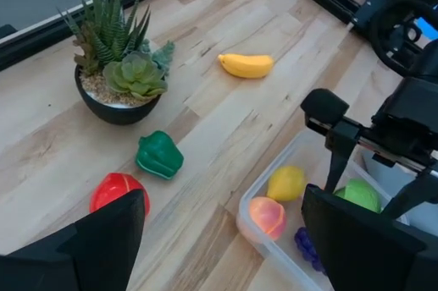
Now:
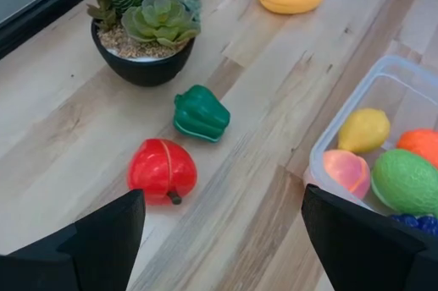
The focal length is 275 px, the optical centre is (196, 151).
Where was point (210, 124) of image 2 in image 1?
[166, 165]
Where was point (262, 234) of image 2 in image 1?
[198, 261]
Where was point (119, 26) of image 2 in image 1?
[100, 74]
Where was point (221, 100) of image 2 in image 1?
[178, 144]
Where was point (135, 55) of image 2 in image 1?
[110, 101]
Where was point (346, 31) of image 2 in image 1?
[286, 98]
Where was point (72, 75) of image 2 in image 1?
[49, 105]
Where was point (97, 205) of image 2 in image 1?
[57, 225]
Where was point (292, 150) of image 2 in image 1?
[231, 192]
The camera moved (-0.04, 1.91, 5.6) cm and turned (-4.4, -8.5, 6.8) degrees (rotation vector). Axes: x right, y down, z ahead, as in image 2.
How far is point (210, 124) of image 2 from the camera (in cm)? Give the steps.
Same point in image 1: (166, 165)
Lens distortion: small
Without the rotation = (166, 165) rotated by (4.4, 8.5, -6.8) degrees = (207, 145)
Shift in y = 145 - 124 = 21 px
Pixels from centre = 145 - 151 = -6 px
Depth = (focal length * move down - pixels from centre * move ahead) / shift = (275 * 1.91 - (-6) * 5.6) / 21 = (525.25 - (-33.6)) / 21 = 558.85 / 21 = 26.6 cm
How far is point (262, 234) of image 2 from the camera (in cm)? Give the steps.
Same point in image 1: (198, 261)
Lens distortion: small
Without the rotation = (198, 261) rotated by (4.4, 8.5, -6.8) degrees = (250, 235)
Shift in x = 250 - 262 = -12 px
Pixels from centre = 250 - 196 = 54 px
Depth = (focal length * move right - pixels from centre * move ahead) / shift = (275 * (-0.04) - 54 * 5.6) / (-12) = (-11 - 302.4) / (-12) = -313.4 / (-12) = 26.1 cm
